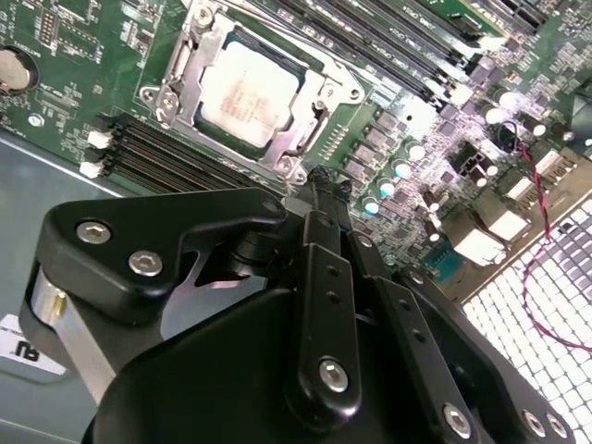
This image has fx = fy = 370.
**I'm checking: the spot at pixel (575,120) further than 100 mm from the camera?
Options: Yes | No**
Yes

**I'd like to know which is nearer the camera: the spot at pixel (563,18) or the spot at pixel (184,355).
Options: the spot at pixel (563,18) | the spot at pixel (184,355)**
the spot at pixel (184,355)

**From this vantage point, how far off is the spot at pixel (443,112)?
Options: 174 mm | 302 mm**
174 mm

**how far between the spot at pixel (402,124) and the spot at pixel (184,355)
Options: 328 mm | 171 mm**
171 mm

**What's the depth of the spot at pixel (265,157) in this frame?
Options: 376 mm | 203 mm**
203 mm

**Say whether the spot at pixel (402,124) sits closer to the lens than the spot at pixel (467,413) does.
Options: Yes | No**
No

